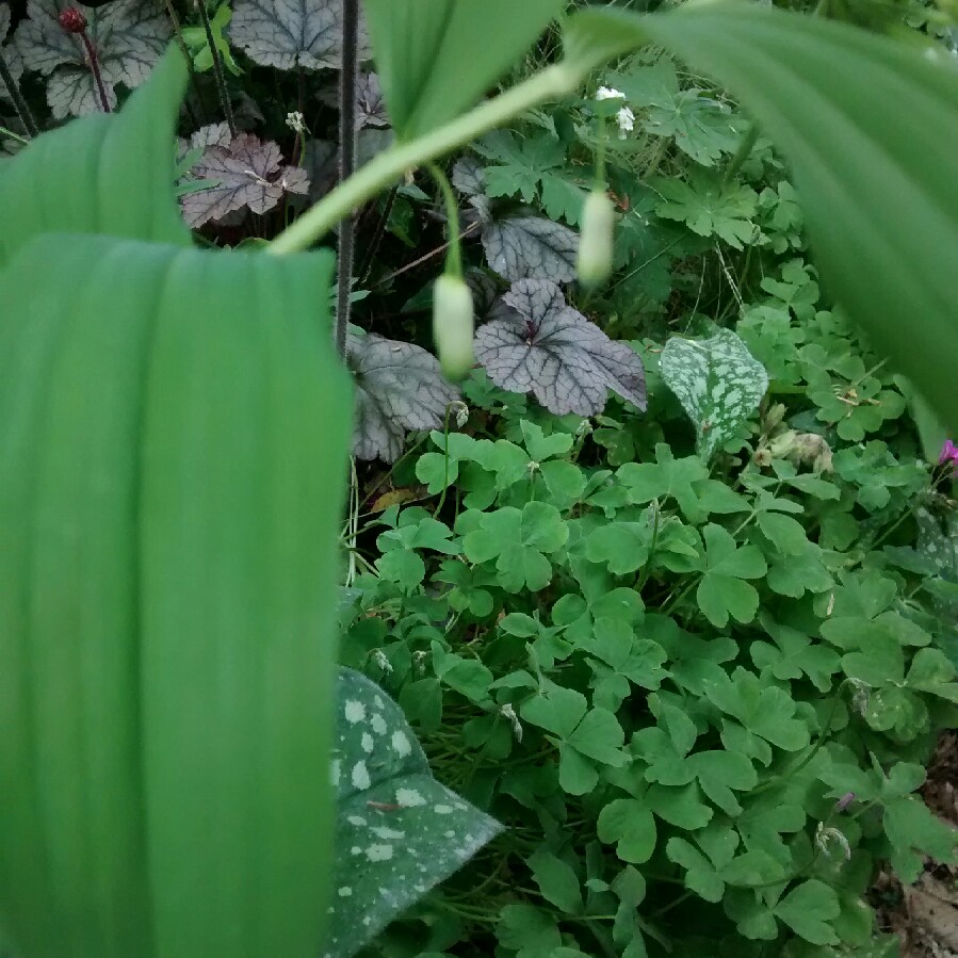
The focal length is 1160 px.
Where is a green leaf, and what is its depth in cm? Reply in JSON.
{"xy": [714, 385], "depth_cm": 59.7}
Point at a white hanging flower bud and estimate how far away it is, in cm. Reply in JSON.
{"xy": [453, 326], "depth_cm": 22.0}
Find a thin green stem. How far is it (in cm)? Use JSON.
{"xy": [421, 156], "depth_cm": 21.4}
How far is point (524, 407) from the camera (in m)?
0.65
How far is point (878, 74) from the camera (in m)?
0.19
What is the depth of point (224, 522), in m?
0.17
